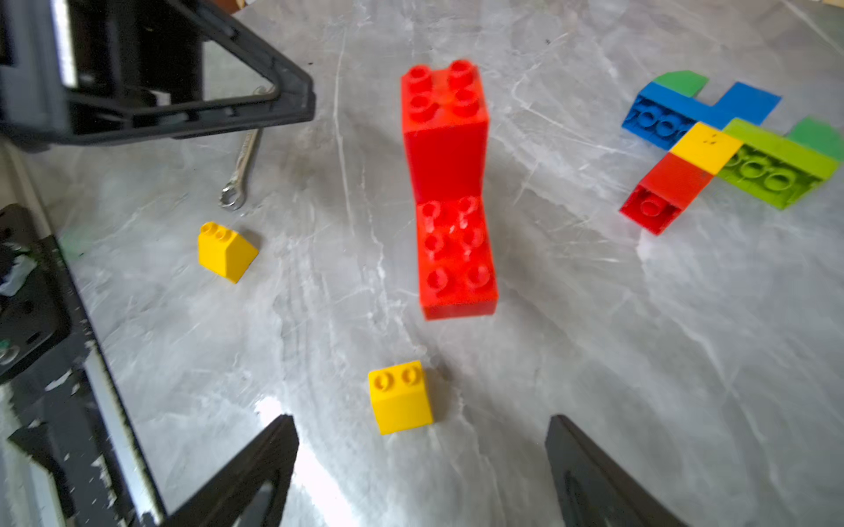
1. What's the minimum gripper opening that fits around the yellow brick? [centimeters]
3.3 cm
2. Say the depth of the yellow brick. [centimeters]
16.8 cm
